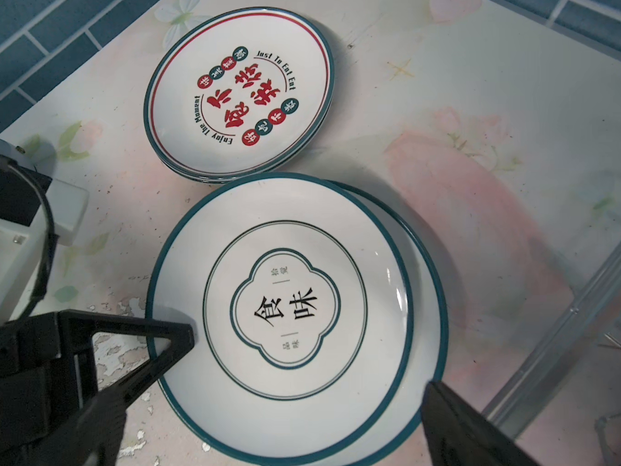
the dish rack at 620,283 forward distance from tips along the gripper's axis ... 11.1 cm.
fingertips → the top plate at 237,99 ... 29.8 cm.
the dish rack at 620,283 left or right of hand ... Right.
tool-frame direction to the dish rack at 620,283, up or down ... Down.
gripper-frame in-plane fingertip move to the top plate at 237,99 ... Left: 2.9 cm / up: 4.8 cm.
